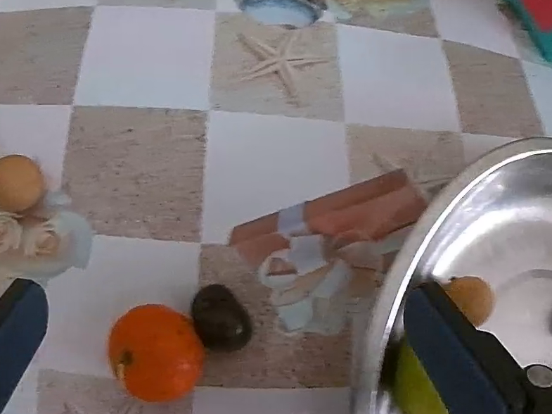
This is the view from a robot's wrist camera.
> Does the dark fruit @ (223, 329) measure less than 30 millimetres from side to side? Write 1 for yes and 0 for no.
1
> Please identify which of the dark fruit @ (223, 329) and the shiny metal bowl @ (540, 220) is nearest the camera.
dark fruit
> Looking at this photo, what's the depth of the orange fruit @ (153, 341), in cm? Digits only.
13.6
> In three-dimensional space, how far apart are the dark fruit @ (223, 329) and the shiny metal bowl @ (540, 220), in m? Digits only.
0.175
